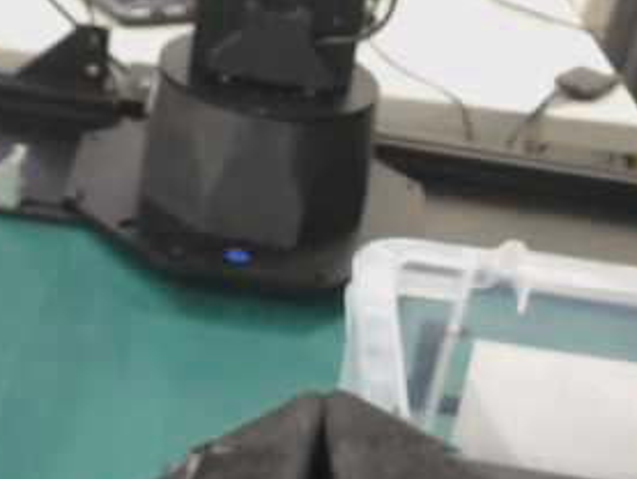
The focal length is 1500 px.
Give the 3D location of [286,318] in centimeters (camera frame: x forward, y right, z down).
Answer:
(73.0, -1.6, 3.9)

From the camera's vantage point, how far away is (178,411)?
2.102ft

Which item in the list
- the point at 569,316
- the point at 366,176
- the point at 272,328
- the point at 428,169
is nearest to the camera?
the point at 569,316

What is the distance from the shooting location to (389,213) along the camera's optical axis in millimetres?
845

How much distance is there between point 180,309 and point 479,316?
9.83 inches

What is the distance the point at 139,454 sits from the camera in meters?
0.607

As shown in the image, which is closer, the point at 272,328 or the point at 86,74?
the point at 272,328

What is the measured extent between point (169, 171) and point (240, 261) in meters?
0.068

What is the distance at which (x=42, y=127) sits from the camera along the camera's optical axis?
0.899 m

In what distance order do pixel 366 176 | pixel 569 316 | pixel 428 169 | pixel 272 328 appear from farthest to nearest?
pixel 428 169 → pixel 366 176 → pixel 272 328 → pixel 569 316

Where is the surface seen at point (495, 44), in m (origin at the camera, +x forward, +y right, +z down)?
(1.354, 0.158, -0.172)

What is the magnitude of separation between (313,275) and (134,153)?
15.8 cm

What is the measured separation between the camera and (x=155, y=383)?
2.152 ft

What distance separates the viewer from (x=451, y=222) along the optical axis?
0.886 metres

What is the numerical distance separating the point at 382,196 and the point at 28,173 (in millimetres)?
200

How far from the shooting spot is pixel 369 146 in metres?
0.800

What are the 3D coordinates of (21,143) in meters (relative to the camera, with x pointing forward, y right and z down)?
(0.872, -0.171, -0.055)

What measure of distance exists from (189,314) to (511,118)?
566 millimetres

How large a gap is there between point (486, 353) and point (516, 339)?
0.011 metres

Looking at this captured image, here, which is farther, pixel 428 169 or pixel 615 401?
pixel 428 169

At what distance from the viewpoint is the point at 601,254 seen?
2.884ft

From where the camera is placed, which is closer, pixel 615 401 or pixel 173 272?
pixel 615 401

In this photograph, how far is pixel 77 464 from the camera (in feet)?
1.911
